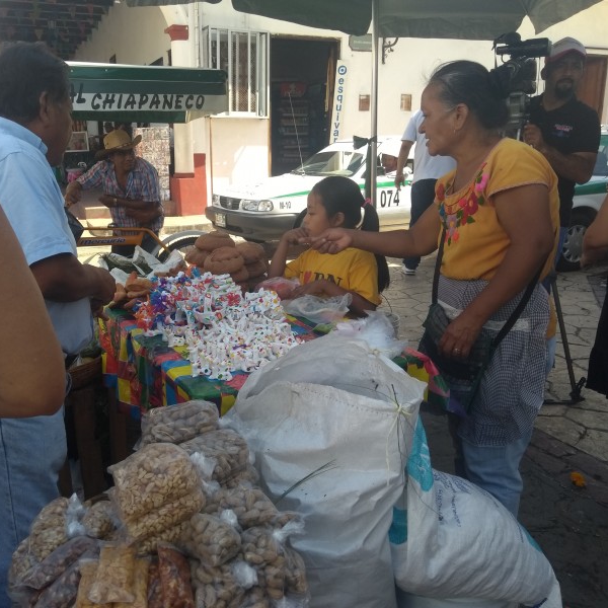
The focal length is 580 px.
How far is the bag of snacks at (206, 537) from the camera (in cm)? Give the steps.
Endpoints: (187, 523), (236, 556)
Physical size ~ 10.9 cm
Size in the image = sqrt((236 - 187)**2 + (556 - 523)**2) = 59 px
Depth = focal length * physical size / size in the image = 580 * 10.9 / 59 = 107.2 cm
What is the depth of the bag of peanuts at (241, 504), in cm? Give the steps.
Endpoints: (211, 494), (275, 520)
Physical size ~ 13.8 cm
Size in the image = sqrt((275 - 211)**2 + (520 - 494)**2) = 69 px
Depth = focal length * physical size / size in the image = 580 * 13.8 / 69 = 116.0 cm
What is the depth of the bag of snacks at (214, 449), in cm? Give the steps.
Endpoints: (198, 435), (236, 476)
Physical size ~ 12.3 cm
Size in the image = sqrt((236 - 198)**2 + (476 - 435)**2) = 56 px
Depth = focal length * physical size / size in the image = 580 * 12.3 / 56 = 127.4 cm
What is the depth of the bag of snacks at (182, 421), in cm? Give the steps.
Endpoints: (140, 432), (219, 415)
Physical size ~ 19.3 cm
Size in the image = sqrt((219 - 140)**2 + (432 - 415)**2) = 81 px
Depth = focal length * physical size / size in the image = 580 * 19.3 / 81 = 138.2 cm
